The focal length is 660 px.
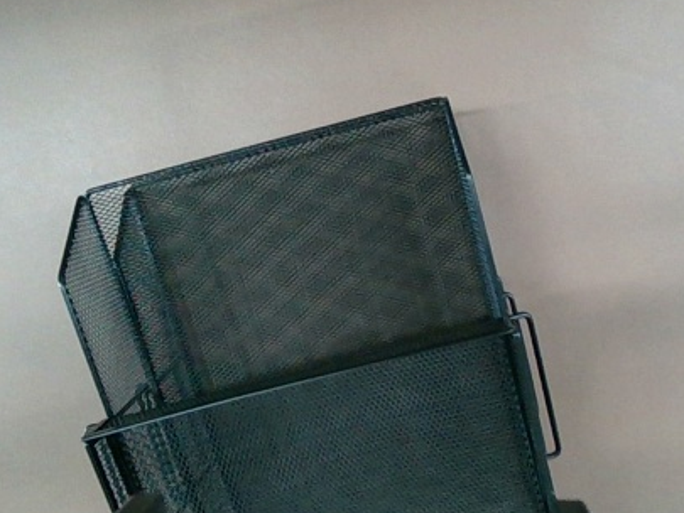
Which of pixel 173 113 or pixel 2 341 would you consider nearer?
pixel 173 113

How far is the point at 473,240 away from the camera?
0.486m

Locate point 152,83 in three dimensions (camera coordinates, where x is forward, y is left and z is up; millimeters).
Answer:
(496, 137, 126)

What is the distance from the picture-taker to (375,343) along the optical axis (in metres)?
0.506

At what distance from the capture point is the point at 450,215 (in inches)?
19.12

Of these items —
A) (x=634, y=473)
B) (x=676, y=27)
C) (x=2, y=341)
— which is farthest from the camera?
(x=2, y=341)

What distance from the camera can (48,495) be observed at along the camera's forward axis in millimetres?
552

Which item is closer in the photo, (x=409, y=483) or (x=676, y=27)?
(x=676, y=27)

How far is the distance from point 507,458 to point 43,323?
14.81 inches

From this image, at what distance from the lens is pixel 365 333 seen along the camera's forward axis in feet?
1.658

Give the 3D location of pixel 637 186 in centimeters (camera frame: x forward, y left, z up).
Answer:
(46.9, -22.0, 5.3)

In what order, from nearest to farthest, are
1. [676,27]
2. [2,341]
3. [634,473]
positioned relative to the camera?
[676,27] < [634,473] < [2,341]

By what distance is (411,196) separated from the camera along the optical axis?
1.596 feet

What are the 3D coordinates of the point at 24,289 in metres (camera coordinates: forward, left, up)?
(0.528, 0.243, -0.026)

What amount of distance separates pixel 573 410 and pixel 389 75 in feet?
0.966

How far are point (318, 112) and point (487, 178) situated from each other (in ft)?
0.438

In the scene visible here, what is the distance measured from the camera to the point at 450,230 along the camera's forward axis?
19.18 inches

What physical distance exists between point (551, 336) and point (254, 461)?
253 millimetres

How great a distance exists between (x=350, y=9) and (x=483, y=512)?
1.290 feet

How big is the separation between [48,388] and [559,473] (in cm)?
41.4

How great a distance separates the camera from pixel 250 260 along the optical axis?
0.506 metres

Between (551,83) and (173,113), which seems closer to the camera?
(551,83)

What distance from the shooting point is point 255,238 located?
1.650 ft
